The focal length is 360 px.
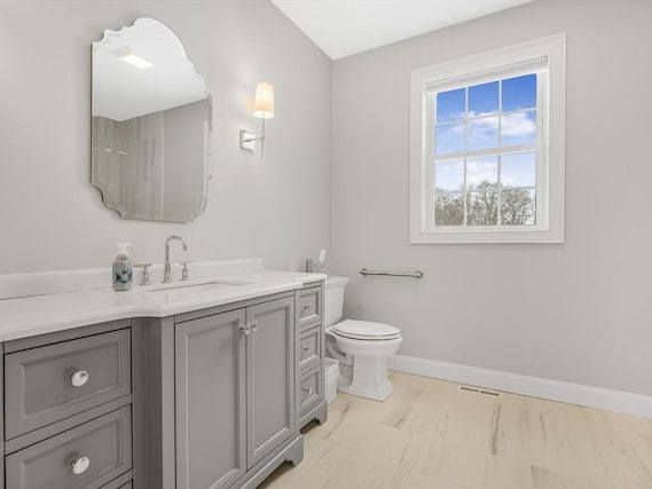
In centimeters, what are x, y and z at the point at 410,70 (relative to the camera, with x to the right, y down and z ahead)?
(69, -142, 296)

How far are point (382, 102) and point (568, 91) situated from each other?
132 cm

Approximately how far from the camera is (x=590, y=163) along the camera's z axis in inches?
93.5

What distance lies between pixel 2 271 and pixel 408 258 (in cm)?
251

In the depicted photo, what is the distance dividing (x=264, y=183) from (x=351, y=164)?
104 centimetres

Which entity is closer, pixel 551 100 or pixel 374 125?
pixel 551 100

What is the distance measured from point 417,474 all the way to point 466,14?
9.80 feet

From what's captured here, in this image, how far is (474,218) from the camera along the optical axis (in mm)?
2840

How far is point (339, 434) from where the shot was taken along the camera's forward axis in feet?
6.64

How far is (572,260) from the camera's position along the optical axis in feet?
7.98

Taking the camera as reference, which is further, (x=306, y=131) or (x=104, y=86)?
(x=306, y=131)

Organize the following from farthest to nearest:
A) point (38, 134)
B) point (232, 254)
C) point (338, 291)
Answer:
1. point (338, 291)
2. point (232, 254)
3. point (38, 134)

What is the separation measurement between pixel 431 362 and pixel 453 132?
6.08 ft

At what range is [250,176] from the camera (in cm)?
233

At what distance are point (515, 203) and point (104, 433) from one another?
9.07 ft

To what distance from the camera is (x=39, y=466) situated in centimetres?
88

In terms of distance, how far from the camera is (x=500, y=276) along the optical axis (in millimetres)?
2654

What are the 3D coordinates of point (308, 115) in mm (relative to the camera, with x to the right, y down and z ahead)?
(-143, -1064, 2973)

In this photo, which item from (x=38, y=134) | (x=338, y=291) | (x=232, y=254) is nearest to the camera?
(x=38, y=134)

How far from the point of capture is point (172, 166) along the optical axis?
1815 millimetres

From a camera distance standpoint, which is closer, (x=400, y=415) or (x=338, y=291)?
(x=400, y=415)

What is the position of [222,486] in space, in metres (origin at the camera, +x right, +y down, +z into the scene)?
(-0.38, 0.89, 1.32)

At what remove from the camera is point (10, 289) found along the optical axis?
1226 millimetres
